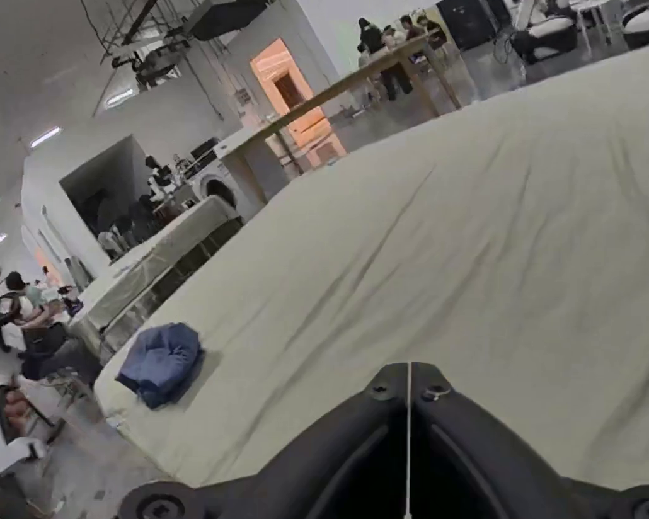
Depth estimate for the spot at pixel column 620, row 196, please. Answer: The spot at pixel column 620, row 196 lies at roughly 293 millimetres from the camera.
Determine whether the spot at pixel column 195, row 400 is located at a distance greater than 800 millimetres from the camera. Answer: no
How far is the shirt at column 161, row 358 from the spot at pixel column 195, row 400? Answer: From the shirt at column 161, row 358 to the spot at pixel column 195, row 400 it is 106 millimetres.
